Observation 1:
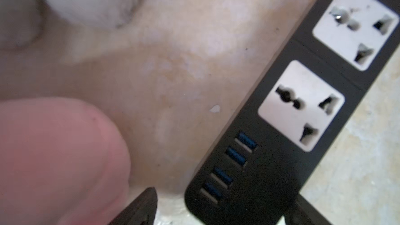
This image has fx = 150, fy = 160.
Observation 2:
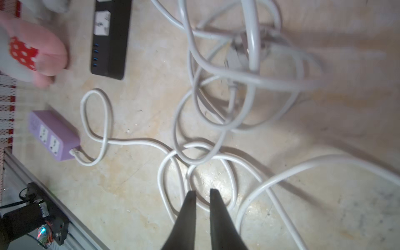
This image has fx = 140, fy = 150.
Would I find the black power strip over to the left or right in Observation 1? right
